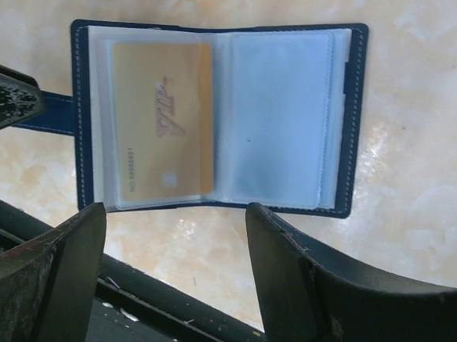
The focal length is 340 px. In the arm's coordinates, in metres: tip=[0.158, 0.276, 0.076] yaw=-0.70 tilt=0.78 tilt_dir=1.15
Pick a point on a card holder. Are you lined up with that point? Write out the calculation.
Card holder: pixel (279, 113)
Spot straight below the gripper: (200, 186)
Offset right in the image ≈ 0.043 m
Offset up in the image ≈ 0.042 m
Image right, in the arm's axes = (cos(yaw), sin(yaw)) = (cos(-0.70), sin(-0.70)) = (0.765, -0.644)
Image up, in the arm's axes = (-sin(yaw), cos(yaw)) = (0.644, 0.765)
Move = offset right · image right + offset up · image up = 0.043 · (0.765, -0.644) + 0.042 · (0.644, 0.765) = (0.060, 0.004) m
Goal = tip + move = (0.158, 0.276) + (0.060, 0.004) = (0.218, 0.280) m
Distance to move = √(0.060² + 0.004²) = 0.060 m
Lined up (within 0.02 m)? 0.060 ≥ 0.02, so no
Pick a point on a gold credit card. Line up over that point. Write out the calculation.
Gold credit card: pixel (164, 121)
Spot straight below the gripper: (200, 186)
Offset right in the image ≈ -0.020 m
Offset up in the image ≈ 0.038 m
Image right, in the arm's axes = (cos(yaw), sin(yaw)) = (cos(-0.70), sin(-0.70)) = (0.765, -0.644)
Image up, in the arm's axes = (-sin(yaw), cos(yaw)) = (0.644, 0.765)
Move = offset right · image right + offset up · image up = -0.020 · (0.765, -0.644) + 0.038 · (0.644, 0.765) = (0.009, 0.042) m
Goal = tip + move = (0.158, 0.276) + (0.009, 0.042) = (0.167, 0.318) m
Distance to move = √(0.009² + 0.042²) = 0.043 m
Lined up to begin with (within 0.02 m)? 0.043 ≥ 0.02, so no
